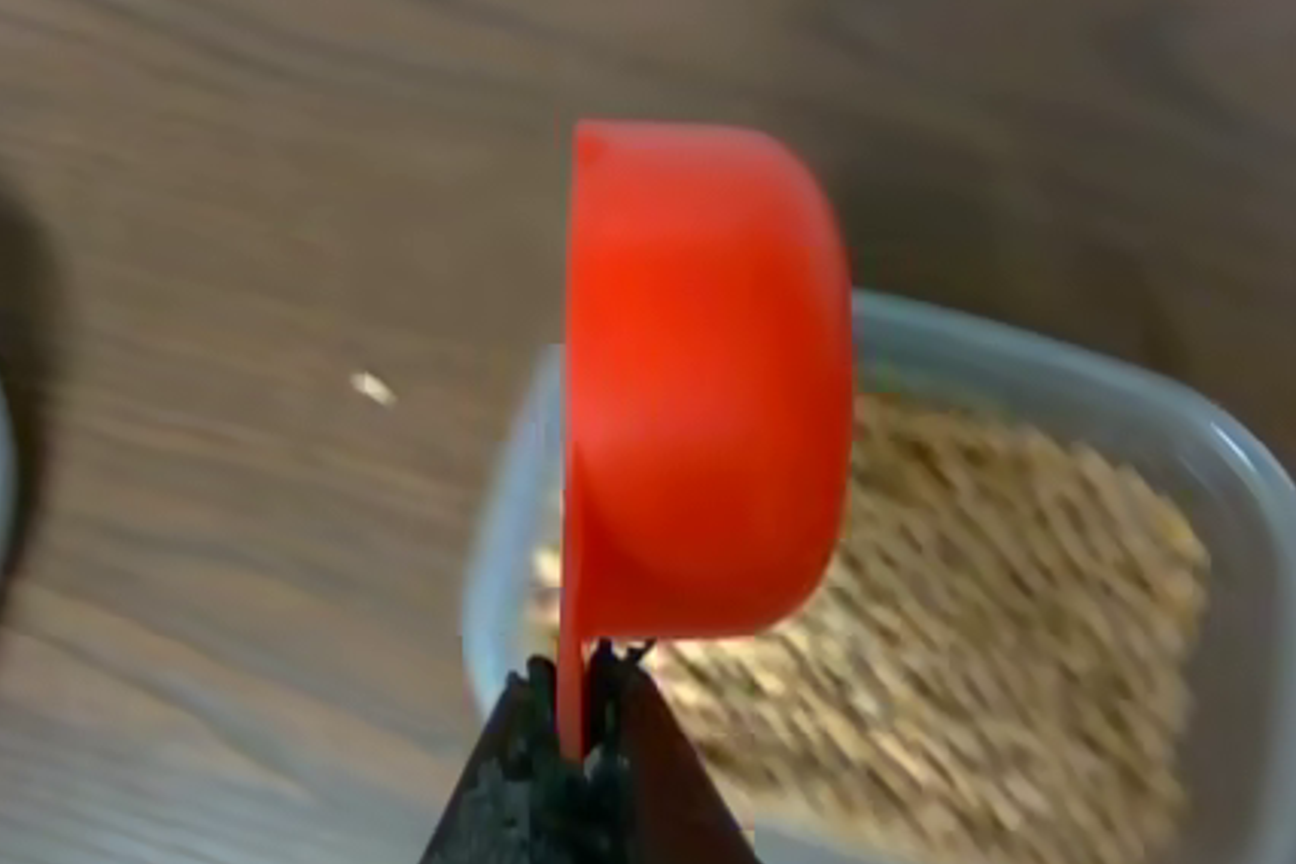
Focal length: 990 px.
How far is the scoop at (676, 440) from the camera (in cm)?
9.5
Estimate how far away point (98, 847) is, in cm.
25.3
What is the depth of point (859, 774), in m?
0.21
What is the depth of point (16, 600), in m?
0.27
